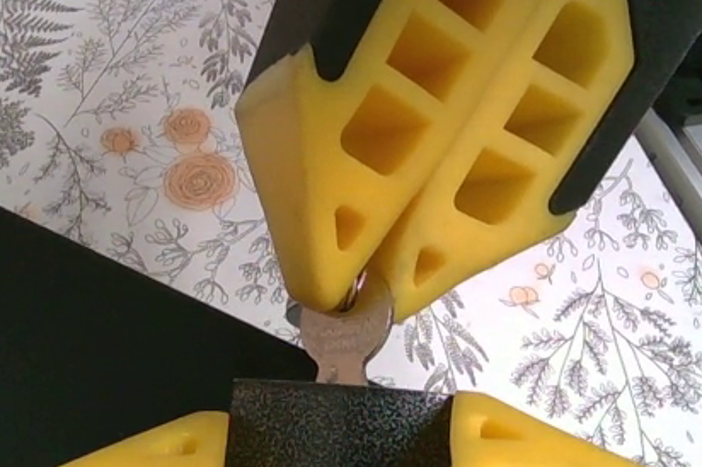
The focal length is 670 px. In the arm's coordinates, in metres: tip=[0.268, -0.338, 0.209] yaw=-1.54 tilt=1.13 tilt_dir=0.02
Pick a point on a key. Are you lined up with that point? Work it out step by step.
Key: pixel (341, 338)
Spot straight below the gripper: (332, 436)
Error right in the image ~ 0.001 m
Error up in the image ~ 0.014 m
Image right, in the arm's axes = (cos(yaw), sin(yaw)) = (cos(-1.54), sin(-1.54)) = (0.031, -1.000)
Image up, in the arm's axes = (-sin(yaw), cos(yaw)) = (1.000, 0.031)
Move = error right * image right + error up * image up = 0.001 * (0.031, -1.000) + 0.014 * (1.000, 0.031) = (0.014, -0.001) m
Goal = tip + move = (0.268, -0.338) + (0.014, -0.001) = (0.282, -0.339) m
Length of the move = sqrt(0.014**2 + (-0.001)**2) = 0.014 m
Lined up (within 0.02 m)? 0.014 < 0.02, so yes
